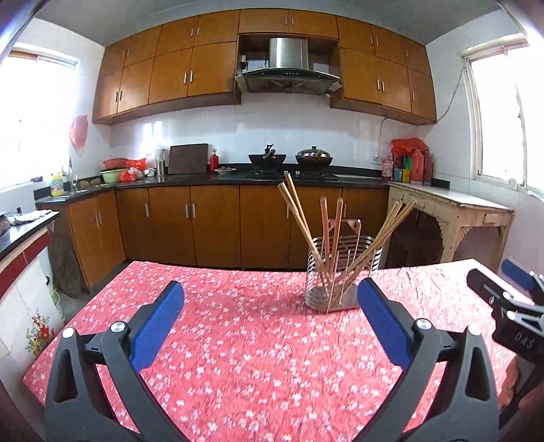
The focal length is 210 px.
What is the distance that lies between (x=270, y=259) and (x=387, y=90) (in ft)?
6.019

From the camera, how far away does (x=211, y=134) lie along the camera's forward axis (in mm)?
1891

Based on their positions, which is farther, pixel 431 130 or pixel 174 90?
pixel 431 130

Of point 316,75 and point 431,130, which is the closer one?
point 316,75

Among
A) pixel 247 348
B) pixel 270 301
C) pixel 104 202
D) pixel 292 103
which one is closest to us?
pixel 247 348

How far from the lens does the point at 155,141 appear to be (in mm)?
1889

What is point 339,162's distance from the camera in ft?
6.486

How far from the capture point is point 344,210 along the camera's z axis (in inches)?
60.24

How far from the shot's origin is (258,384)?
22.5 centimetres

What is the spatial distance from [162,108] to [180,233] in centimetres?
124.1

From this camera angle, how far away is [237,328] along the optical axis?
0.333m

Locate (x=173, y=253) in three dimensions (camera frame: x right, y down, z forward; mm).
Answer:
(-829, 276, 1619)

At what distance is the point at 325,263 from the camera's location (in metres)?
0.366

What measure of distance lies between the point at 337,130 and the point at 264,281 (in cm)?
187.0

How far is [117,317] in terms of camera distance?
0.301 m

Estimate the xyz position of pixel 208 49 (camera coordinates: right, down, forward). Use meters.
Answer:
(-0.549, -1.494, 1.310)

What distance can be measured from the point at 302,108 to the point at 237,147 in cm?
74.9
